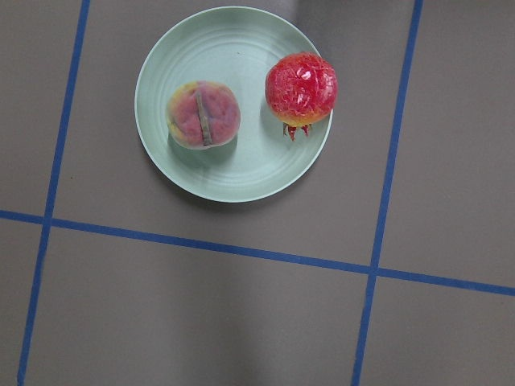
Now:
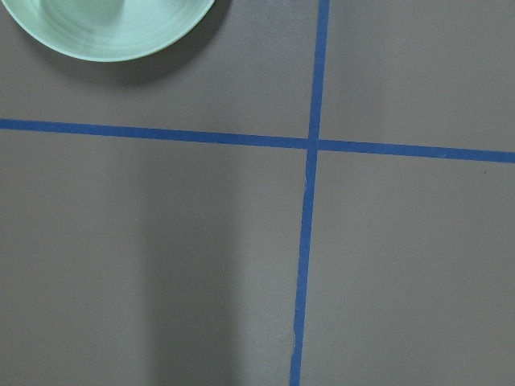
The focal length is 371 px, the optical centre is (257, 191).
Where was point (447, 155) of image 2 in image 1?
[475, 288]
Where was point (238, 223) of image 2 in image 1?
[310, 329]
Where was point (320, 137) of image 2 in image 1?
[379, 266]
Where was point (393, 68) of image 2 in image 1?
[439, 218]
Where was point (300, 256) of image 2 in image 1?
[357, 358]
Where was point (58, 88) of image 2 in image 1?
[174, 209]
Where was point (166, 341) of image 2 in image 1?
out of view
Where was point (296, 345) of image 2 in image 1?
out of view
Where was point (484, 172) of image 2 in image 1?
[502, 303]
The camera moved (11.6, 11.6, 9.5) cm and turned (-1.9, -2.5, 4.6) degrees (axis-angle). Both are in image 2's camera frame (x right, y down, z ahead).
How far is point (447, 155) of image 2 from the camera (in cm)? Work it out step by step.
In image 1: (475, 288)
Lens distortion: small
Corrected for the turn = (475, 288) rotated by (1.9, 2.5, -4.6) degrees = (502, 259)
Parallax in y = 259 - 155 = 104 px
Pixels from centre = 259 - 191 = 68 px
Depth = (focal length * move down - pixels from centre * move ahead) / parallax = (371 * 11.6 - 68 * 9.5) / 104 = (4303.6 - 646) / 104 = 3657.6 / 104 = 35.2 cm
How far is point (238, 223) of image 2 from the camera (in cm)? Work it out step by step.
In image 1: (310, 329)
Lens distortion: small
Corrected for the turn = (310, 329) rotated by (1.9, 2.5, -4.6) degrees = (336, 311)
Parallax in x = 336 - 238 = 98 px
Pixels from centre = 336 - 257 = 79 px
Depth = (focal length * move right - pixels from centre * move ahead) / parallax = (371 * 11.6 - 79 * 9.5) / 98 = (4303.6 - 750.5) / 98 = 3553.1 / 98 = 36.3 cm
